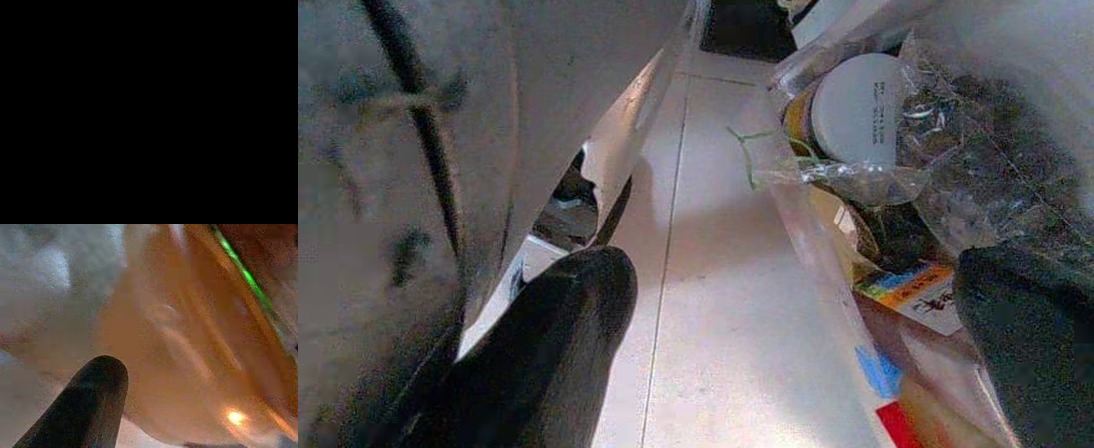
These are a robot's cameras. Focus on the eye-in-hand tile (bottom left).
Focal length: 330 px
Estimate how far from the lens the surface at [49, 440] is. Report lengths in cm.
6.5
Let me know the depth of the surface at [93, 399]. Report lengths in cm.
7.6
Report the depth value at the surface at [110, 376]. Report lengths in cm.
8.8
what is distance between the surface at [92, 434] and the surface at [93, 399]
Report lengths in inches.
0.4
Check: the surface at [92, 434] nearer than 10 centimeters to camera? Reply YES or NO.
YES
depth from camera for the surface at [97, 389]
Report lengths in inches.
3.1
